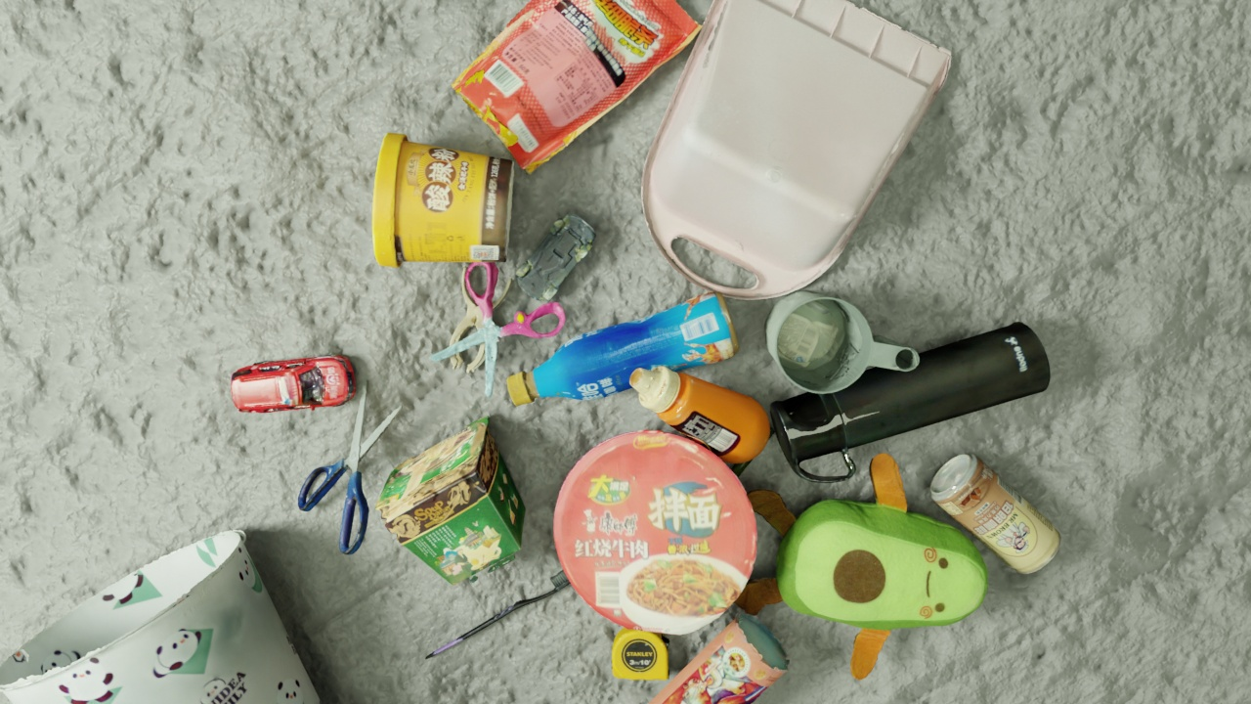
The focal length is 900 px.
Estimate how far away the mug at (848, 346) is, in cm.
81.5
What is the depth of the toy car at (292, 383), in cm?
87.4
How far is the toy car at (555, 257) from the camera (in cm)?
84.8
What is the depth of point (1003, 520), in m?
0.826
